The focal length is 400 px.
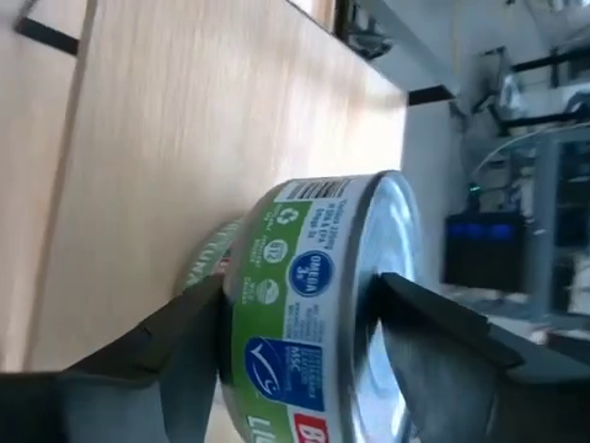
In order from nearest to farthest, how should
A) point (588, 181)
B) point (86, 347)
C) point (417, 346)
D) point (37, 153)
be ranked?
point (417, 346) → point (86, 347) → point (37, 153) → point (588, 181)

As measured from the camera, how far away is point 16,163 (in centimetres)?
22.5

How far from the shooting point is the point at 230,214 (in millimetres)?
165

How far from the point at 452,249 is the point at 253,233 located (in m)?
3.004

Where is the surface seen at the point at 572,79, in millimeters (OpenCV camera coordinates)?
(2033, -1045, 3061)

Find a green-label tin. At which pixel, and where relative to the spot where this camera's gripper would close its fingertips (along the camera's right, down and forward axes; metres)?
[317,308], offset (0.002, -0.001, -0.025)

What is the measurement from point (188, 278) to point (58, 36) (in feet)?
0.648

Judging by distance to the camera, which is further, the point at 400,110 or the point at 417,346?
the point at 400,110

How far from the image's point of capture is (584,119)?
290.3cm

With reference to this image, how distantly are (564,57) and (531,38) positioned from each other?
1.173 feet

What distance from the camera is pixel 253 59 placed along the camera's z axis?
0.172 m

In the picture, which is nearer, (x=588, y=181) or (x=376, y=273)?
(x=376, y=273)

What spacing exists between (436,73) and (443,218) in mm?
2787

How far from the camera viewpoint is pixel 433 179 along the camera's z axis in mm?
2748

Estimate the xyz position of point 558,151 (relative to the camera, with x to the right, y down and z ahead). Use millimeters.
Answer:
(1844, -487, 2913)

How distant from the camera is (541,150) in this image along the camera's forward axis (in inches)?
116.67

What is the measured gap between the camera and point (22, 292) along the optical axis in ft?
0.751

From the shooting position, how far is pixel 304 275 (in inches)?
3.45
